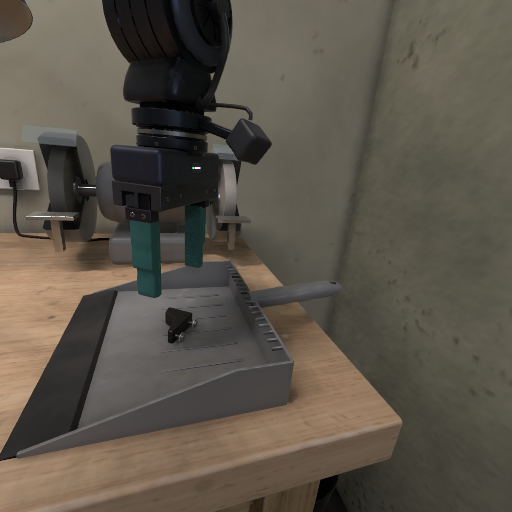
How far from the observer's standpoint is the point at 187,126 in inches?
9.24

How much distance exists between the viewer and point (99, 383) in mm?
258

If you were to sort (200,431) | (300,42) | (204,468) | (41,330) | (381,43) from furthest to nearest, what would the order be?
(381,43) → (300,42) → (41,330) → (200,431) → (204,468)

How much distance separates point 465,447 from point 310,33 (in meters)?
0.97

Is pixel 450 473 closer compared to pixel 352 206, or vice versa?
pixel 450 473

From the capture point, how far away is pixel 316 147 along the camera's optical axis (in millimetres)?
791

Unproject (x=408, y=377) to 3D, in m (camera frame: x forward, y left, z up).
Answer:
(0.699, -0.376, -0.299)

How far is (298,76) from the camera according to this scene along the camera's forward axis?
0.71 m

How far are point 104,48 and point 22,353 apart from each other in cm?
60.6

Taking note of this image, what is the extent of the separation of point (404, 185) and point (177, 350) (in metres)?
0.66

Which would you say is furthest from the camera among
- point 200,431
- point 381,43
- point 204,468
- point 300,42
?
point 381,43

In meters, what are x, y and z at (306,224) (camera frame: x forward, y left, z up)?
(0.865, -0.154, 0.096)

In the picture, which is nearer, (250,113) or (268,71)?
(250,113)

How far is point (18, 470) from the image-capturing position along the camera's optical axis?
7.45 inches

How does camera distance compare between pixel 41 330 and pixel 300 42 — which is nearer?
pixel 41 330

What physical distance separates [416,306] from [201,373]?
585mm

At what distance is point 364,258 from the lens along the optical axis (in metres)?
0.84

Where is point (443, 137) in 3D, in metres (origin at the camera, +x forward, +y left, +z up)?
(0.600, -0.396, 0.250)

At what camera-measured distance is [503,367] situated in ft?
1.65

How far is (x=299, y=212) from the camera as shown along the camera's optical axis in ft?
2.77

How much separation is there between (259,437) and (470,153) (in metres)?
0.62

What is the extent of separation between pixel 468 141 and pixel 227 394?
0.64m

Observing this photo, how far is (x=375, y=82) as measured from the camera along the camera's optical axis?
77.8cm
